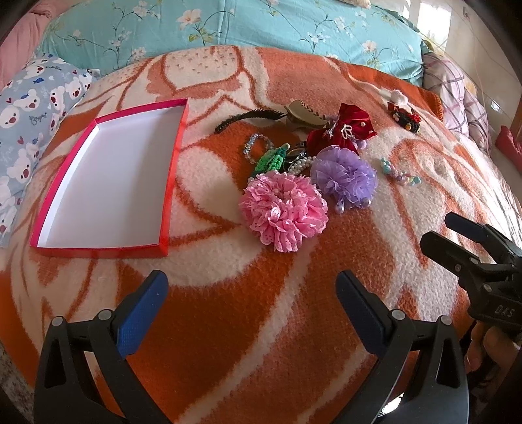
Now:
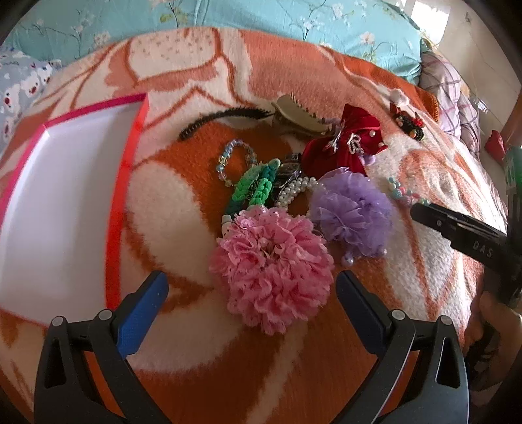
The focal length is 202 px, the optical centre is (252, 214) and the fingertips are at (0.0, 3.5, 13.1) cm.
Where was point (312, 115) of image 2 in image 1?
[315, 114]
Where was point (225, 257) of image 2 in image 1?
[249, 195]
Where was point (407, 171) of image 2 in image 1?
[399, 155]
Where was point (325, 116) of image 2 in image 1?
[326, 114]
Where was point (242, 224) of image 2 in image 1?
[261, 178]
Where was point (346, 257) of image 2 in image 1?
[338, 205]
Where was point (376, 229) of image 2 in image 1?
[359, 184]
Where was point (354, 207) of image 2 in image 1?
[341, 169]
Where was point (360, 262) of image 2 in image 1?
[350, 211]
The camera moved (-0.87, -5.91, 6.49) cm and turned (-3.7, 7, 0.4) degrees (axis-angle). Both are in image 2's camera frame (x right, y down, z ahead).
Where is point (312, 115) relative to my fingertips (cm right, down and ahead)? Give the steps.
In image 1: (315, 114)
Lens distortion: too large to triangulate
Estimated depth: about 22.8 cm
Right of the camera: about 7.7 cm
Down from the camera: about -12.5 cm
Offset = (right, down, depth) - fingertips = (7.7, -12.5, 22.8) - (0.0, 3.5, 13.1) = (7.7, -16.0, 9.7) cm
Is that point where the fingertips would close? no
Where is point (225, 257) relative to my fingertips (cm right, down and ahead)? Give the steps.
In image 1: (249, 195)
Lens distortion: small
Without the rotation = (249, 195) rotated by (3.7, -7, -0.4) degrees = (224, 182)
Disparity in y = 182 - 257 = -75 px
Pixels from centre = 182 - 214 = -32 px
Depth = (focal length * move down - pixels from centre * move ahead) / disparity = (202 * (-5.91) - (-32) * 6.49) / (-75) = (-1193.82 - (-207.68)) / (-75) = -986.14 / (-75) = 13.1 cm
Right of the camera = (x - centre x) * depth / focal length = (225 - 252) * 13.1 / 202 = -1.8 cm
Down from the camera = (y - centre y) * depth / focal length = (257 - 214) * 13.1 / 202 = 2.8 cm
Offset = (right, down, depth) - fingertips = (-1.8, 2.8, 13.1) - (0.0, 3.5, 13.1) = (-1.8, -0.7, 0.0) cm
Is that point where the fingertips would close? yes
